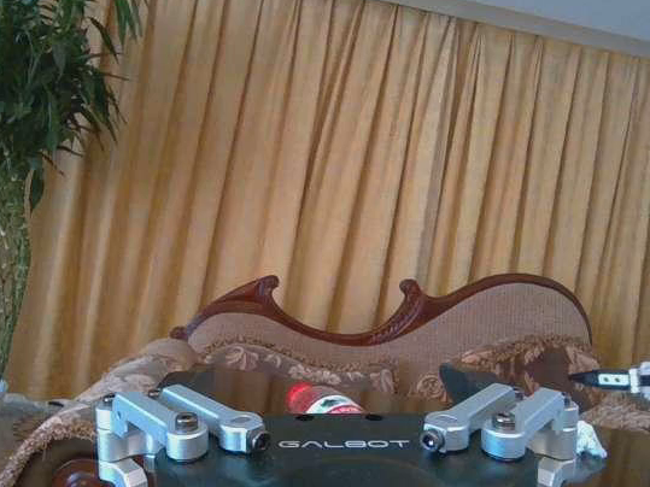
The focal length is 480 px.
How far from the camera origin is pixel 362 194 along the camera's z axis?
246.0 cm

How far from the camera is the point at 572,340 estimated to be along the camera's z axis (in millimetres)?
1741

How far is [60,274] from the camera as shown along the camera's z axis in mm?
2225

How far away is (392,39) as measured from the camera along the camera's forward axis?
2.492m

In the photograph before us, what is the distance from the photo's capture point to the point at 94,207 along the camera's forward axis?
2.282 meters

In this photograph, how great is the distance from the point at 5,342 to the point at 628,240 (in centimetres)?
299.6

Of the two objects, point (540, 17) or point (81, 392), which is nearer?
point (81, 392)

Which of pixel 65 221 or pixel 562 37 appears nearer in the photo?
pixel 65 221

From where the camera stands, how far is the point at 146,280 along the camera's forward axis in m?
2.323

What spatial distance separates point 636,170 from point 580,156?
0.340m

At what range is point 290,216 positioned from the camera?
237.4cm

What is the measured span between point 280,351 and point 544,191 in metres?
1.763

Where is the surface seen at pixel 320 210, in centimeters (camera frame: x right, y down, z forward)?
(-2.7, -16.8, 244.8)

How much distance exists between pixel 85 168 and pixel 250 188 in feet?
2.641

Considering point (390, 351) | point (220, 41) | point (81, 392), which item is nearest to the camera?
point (390, 351)

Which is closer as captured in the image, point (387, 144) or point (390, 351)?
point (390, 351)

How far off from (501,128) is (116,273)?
211.0 centimetres

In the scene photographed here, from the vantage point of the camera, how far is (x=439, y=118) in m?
2.484

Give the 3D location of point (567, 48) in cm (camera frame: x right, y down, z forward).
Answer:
(129.5, -104.1, 263.1)

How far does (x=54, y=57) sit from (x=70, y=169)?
2.929 ft

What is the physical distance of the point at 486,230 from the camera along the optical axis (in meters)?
2.568

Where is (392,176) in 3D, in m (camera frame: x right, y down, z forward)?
(0.341, -0.340, 2.459)

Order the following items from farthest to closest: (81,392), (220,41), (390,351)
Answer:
(220,41), (81,392), (390,351)
